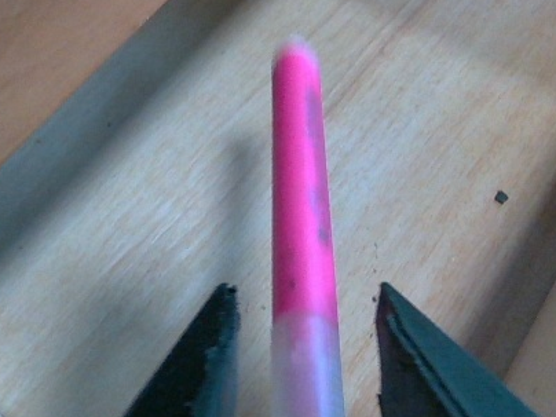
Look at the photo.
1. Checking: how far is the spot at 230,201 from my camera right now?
About 260 mm from the camera.
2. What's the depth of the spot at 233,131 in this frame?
It's 275 mm away.
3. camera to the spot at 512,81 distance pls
The camera is 269 mm from the spot at 512,81.
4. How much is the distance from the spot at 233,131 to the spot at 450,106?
Looks like 105 mm.
